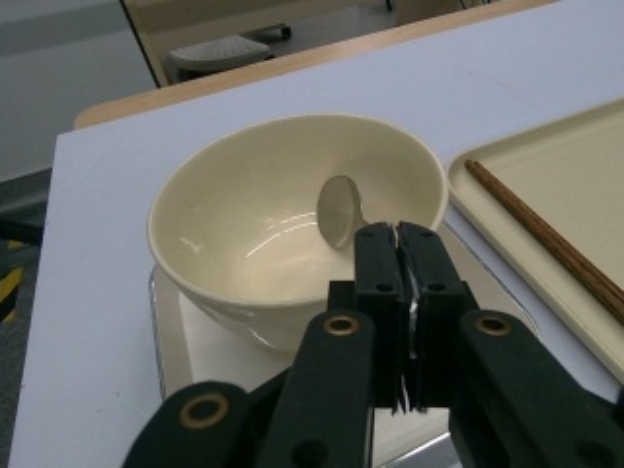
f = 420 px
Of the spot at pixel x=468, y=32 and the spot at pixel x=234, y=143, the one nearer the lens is the spot at pixel x=234, y=143.
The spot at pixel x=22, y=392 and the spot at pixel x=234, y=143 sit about 6 inches from each other.
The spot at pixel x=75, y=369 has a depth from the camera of 8 inches.
